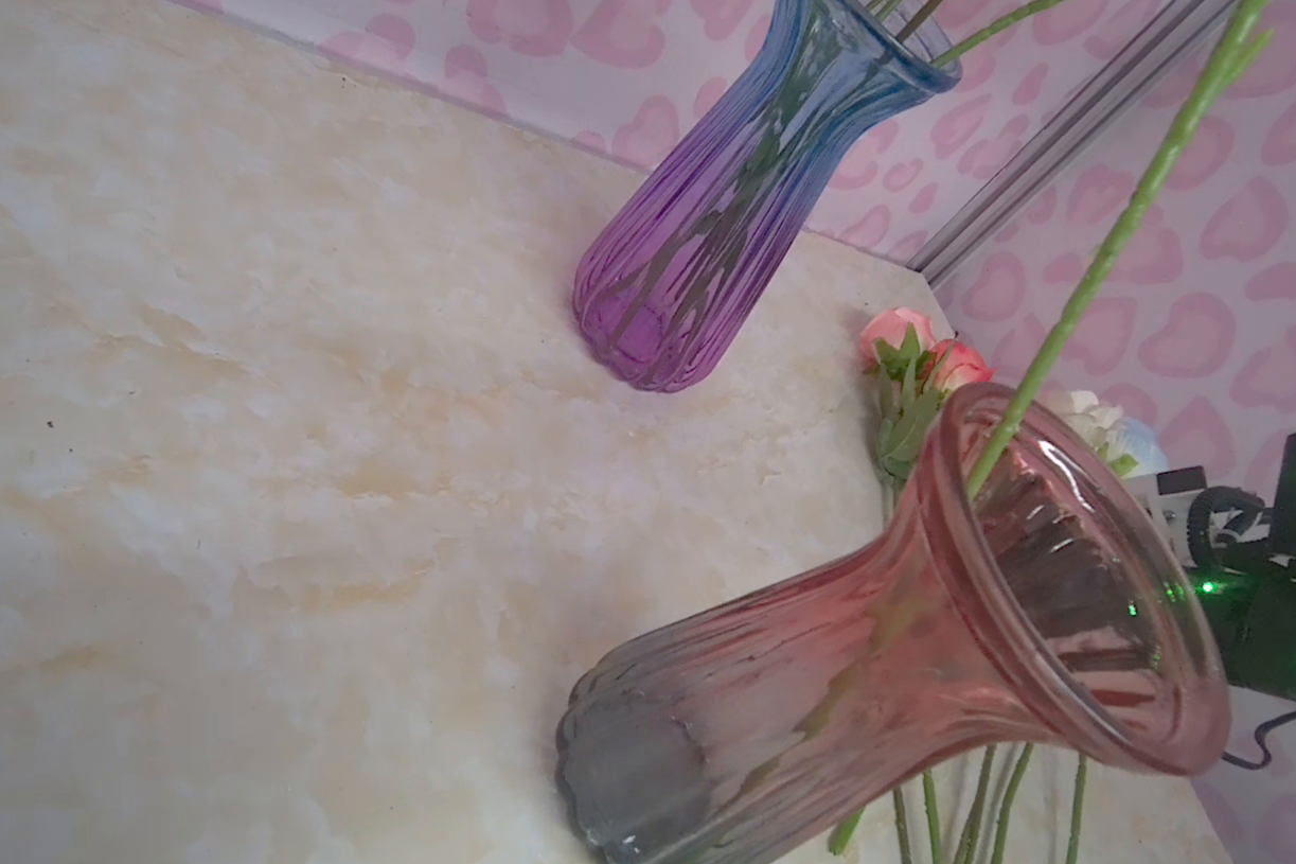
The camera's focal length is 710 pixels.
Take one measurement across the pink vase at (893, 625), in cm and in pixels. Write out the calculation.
Actual size ≈ 21.8 cm
Opposite edges: (568, 706), (1172, 557)
Size in the image = √((1172 − 568)² + (706 − 557)²) = 622 px
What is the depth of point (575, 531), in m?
0.380
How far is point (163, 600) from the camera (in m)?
0.265
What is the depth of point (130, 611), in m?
0.258
